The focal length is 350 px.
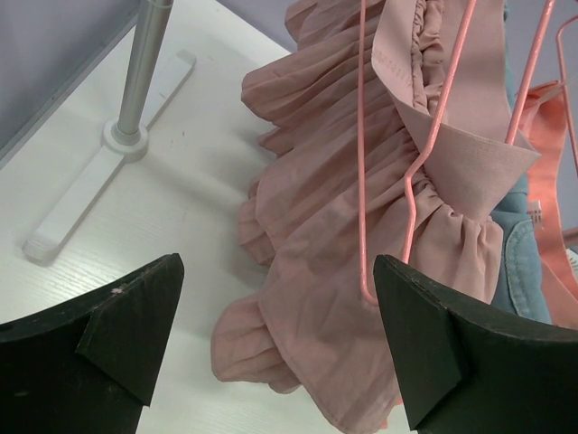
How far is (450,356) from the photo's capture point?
0.083 m

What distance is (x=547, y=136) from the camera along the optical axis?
419 mm

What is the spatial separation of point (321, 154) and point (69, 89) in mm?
393

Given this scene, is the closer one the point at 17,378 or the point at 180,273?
the point at 17,378

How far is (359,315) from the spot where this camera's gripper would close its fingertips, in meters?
0.106

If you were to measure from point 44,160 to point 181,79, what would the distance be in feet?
0.752

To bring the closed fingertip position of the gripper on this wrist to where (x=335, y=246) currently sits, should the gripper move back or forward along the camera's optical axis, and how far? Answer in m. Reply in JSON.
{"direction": "forward", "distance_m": 0.109}

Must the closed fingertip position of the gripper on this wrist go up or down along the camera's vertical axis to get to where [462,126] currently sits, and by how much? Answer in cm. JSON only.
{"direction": "up", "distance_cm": 8.0}

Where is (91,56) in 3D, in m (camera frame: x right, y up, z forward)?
(-0.293, 0.243, 0.513)

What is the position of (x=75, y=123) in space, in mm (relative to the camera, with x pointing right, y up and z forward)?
(-285, 130, 462)

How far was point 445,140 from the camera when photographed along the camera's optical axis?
186 millimetres

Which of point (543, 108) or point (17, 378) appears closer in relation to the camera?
point (17, 378)

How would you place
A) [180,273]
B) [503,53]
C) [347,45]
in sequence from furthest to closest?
[347,45] → [503,53] → [180,273]

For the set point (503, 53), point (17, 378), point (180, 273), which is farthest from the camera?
point (503, 53)

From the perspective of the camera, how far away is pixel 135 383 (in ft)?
0.345

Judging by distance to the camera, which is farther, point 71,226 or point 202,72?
point 202,72

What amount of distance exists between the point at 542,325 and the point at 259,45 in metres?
0.675

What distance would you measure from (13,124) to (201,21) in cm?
33.9

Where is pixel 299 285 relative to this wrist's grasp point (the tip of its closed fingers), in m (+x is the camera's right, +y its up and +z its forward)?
(0.012, -0.034, 0.133)

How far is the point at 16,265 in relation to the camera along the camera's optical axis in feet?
1.264

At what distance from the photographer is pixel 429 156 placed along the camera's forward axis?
0.197 meters

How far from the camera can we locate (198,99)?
553 millimetres

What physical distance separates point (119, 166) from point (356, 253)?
0.360 meters

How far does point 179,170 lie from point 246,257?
156 mm

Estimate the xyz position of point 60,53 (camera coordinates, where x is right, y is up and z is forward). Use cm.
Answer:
(-31.0, 22.6, 47.0)

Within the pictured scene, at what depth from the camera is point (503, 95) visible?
23.6cm

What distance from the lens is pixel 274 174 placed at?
0.358m
